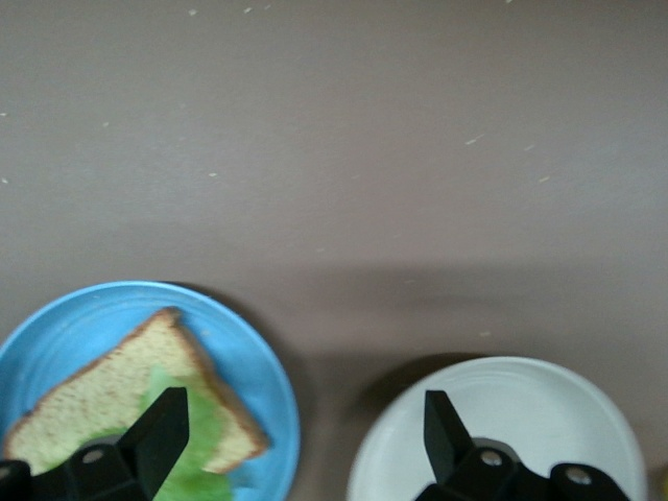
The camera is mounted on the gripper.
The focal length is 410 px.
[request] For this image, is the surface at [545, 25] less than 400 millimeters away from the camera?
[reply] Yes
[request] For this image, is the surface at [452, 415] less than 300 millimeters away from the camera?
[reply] Yes
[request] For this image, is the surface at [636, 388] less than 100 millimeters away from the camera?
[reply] No
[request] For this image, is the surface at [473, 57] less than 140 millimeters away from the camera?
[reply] No
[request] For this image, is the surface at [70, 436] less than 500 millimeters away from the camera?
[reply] Yes
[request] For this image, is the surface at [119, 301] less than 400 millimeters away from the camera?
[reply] Yes
